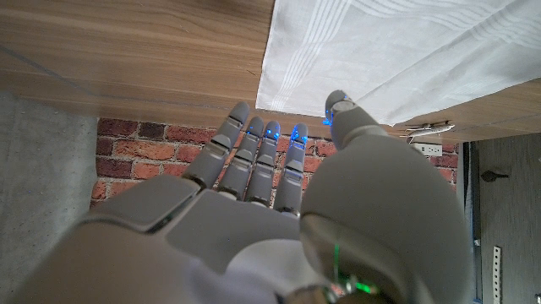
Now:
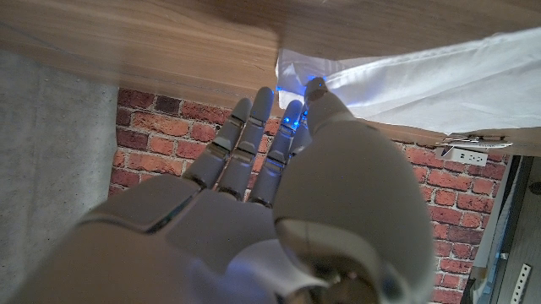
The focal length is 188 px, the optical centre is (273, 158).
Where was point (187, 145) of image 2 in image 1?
[173, 168]
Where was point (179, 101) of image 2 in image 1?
[164, 126]
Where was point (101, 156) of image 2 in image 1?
[78, 190]
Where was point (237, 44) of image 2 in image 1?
[235, 49]
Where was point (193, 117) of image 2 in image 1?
[178, 140]
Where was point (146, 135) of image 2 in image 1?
[130, 162]
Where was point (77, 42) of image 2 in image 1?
[77, 63]
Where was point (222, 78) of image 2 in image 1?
[215, 89]
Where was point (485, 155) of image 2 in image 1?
[440, 147]
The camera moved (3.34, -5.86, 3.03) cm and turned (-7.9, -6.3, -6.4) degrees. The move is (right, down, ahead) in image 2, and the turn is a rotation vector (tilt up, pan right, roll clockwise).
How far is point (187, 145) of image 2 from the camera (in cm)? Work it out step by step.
Match in image 1: (173, 168)
Lens distortion: small
With the camera's turn undone = (173, 168) rotated by (7.9, 6.3, 6.4) degrees = (199, 133)
Parallax in x = 199 - 187 = 12 px
Pixels from centre = 199 - 273 = -74 px
Depth = (focal length * move right - pixels from centre * move ahead) / parallax = (188 * 3.34 - (-74) * 3.03) / 12 = (627.92 - (-224.22)) / 12 = 852.14 / 12 = 71.0 cm
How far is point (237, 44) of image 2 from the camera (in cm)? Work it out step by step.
Match in image 1: (235, 49)
Lens distortion: small, but non-square pixels can throw off triangulation
Estimated depth ~ 21.0 cm
